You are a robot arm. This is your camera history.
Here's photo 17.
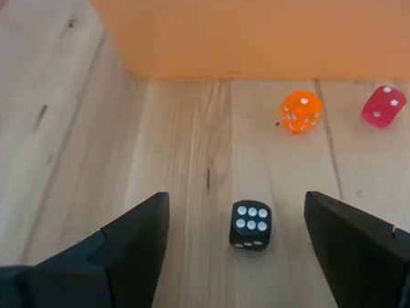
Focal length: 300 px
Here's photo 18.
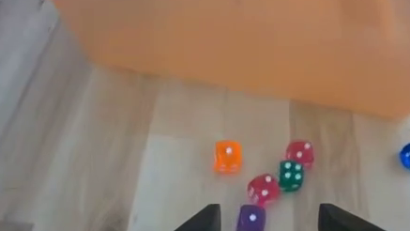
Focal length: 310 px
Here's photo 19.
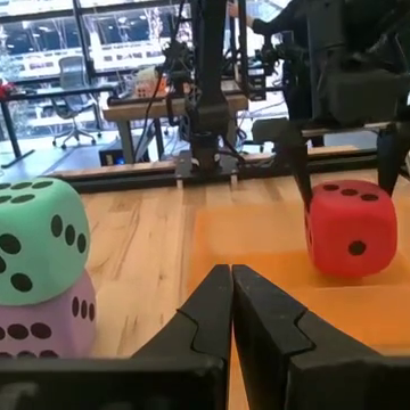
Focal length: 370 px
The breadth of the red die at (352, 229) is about 8cm.
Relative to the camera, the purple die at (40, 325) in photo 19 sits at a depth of 30cm.
